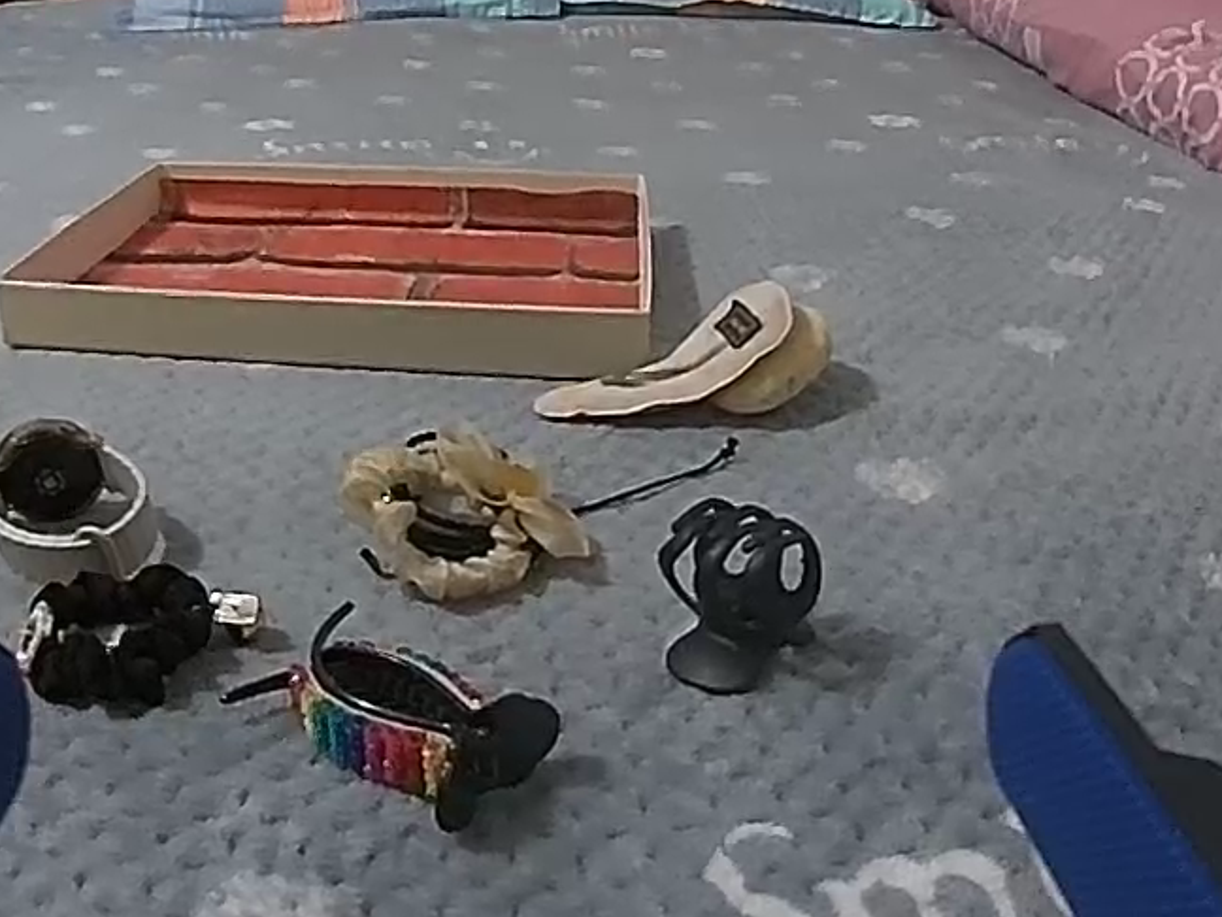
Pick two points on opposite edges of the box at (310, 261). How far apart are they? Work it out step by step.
Real size ≈ 34.4 cm
Edge pixels: (42, 246), (650, 281)
Size in the image = √((650 − 42)² + (281 − 246)²) = 609 px
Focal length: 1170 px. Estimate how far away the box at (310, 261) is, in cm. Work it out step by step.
Depth = focal length × real size ÷ size in the image = 1170 × 34.4 ÷ 609 = 66.1 cm
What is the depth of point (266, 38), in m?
1.593
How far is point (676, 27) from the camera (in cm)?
164.9
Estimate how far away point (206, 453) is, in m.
0.462
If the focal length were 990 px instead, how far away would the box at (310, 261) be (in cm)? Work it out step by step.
Depth = focal length × real size ÷ size in the image = 990 × 34.4 ÷ 609 = 55.9 cm
